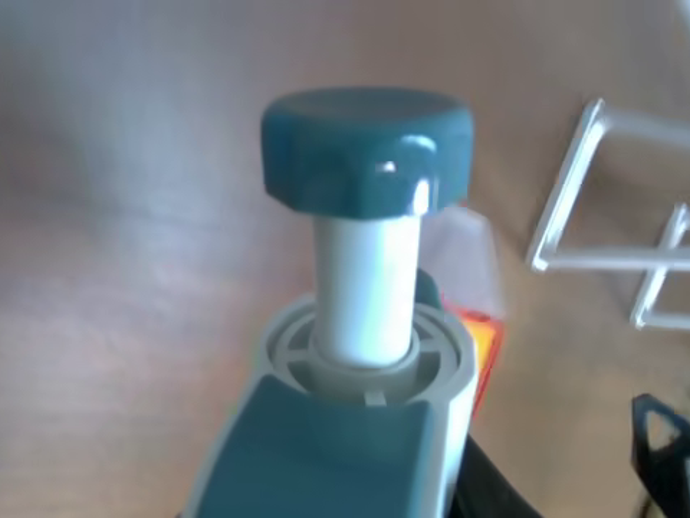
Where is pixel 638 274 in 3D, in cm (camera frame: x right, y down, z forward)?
(40.6, 2.1, 64.3)

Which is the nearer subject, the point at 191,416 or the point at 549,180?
the point at 191,416

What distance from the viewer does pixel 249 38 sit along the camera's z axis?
0.269 m

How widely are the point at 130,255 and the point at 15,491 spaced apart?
14.5 centimetres

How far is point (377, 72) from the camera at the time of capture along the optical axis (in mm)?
325

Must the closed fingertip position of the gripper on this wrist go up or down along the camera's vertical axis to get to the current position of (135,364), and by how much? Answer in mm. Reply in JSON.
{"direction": "down", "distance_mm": 27}

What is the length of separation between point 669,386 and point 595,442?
240 mm

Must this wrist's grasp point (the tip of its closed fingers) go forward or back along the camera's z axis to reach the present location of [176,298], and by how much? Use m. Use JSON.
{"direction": "forward", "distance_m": 0.185}

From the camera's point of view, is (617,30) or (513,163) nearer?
(513,163)

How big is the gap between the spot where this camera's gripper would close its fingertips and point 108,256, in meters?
0.207

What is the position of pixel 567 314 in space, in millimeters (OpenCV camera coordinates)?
(265, 66, 555)

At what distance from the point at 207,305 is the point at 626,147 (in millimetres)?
508

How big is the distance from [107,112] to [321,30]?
139mm

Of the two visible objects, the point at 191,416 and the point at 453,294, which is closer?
the point at 191,416

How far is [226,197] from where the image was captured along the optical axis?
28.4 centimetres

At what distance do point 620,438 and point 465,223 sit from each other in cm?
58.1

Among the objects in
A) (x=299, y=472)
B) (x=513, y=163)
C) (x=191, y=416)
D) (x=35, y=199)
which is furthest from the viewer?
(x=513, y=163)

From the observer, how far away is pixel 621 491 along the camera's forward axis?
82.0 centimetres

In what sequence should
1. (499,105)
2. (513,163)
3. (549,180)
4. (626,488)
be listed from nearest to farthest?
1. (499,105)
2. (513,163)
3. (549,180)
4. (626,488)

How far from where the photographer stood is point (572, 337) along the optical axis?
22.77 inches

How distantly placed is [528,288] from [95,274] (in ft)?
1.348

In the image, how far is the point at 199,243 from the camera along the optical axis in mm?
281

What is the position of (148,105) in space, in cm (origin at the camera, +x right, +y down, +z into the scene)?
(-10.5, -8.2, 24.8)

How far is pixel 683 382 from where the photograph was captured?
865 mm

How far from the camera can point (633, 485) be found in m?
0.849

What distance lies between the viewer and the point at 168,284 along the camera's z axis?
27.6 cm

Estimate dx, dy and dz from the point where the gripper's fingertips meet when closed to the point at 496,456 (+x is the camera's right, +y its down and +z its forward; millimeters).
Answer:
(177, 194, 445)
